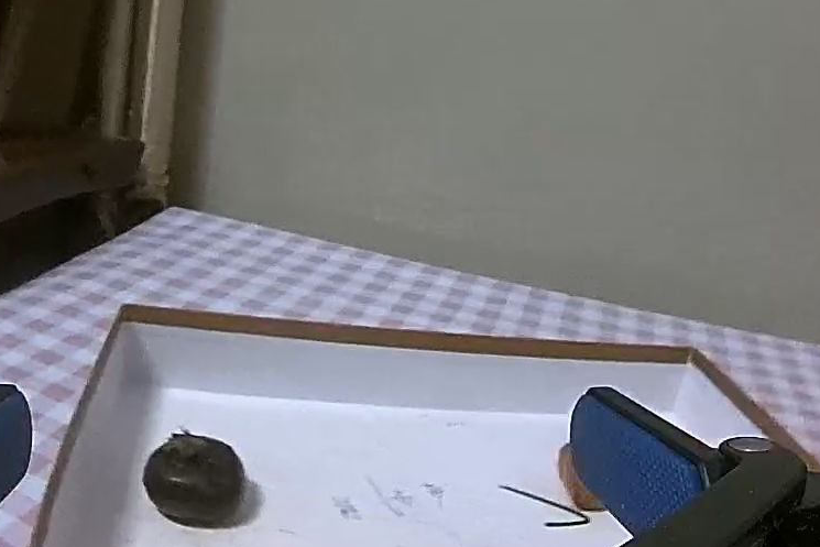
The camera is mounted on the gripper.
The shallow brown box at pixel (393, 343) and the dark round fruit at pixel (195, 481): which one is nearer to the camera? Should be the dark round fruit.
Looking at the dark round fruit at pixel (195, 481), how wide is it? My estimate is 1.6in.
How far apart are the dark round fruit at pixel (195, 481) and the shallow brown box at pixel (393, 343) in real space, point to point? Roughly 6.0in.
